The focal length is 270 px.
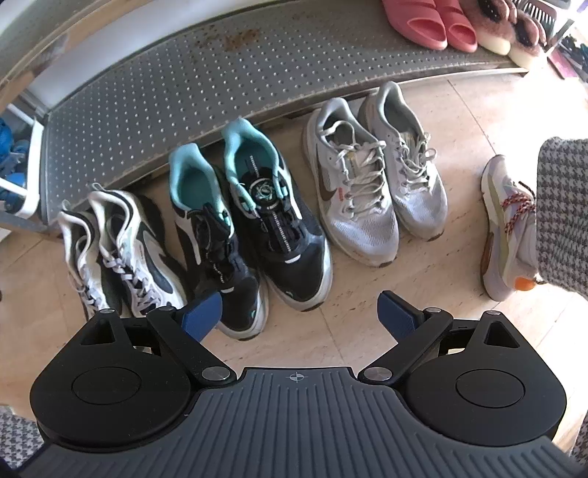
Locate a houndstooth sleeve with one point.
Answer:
(562,213)

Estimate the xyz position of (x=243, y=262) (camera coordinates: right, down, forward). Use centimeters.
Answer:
(-6.9, 3.7, 33.9)

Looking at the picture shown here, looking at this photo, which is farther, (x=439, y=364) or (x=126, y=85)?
(x=126, y=85)

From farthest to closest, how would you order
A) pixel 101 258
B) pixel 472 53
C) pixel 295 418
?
pixel 472 53
pixel 101 258
pixel 295 418

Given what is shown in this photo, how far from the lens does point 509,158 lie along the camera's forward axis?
45.4cm

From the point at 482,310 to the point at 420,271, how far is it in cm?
15.2

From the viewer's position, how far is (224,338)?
1.234 ft

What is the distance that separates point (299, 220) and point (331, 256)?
0.075m

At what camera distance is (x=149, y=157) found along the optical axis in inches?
14.54

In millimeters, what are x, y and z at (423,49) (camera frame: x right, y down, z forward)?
(254, -373, 429)

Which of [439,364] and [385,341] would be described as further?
[385,341]

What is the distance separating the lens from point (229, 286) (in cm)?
33.6

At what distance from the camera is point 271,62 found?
40.6 cm

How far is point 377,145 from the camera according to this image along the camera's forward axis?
333mm

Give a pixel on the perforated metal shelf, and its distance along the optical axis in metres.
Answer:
[183, 96], 0.391 metres

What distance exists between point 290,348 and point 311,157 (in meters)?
0.278

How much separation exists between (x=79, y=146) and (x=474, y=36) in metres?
0.856

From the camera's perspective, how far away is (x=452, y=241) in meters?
0.415

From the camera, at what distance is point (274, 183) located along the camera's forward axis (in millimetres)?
321
